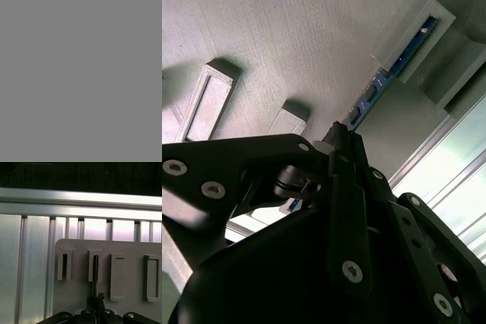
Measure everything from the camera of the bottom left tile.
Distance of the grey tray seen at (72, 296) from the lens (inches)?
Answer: About 6.9 inches from the camera.
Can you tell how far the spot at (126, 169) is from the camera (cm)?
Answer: Around 101.1 centimetres.
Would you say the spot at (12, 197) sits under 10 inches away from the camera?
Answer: yes
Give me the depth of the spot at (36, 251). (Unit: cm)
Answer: The spot at (36, 251) sits about 18.5 centimetres away.
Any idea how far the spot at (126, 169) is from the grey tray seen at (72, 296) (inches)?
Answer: My estimate is 43.8 inches.
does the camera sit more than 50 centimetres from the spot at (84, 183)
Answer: yes
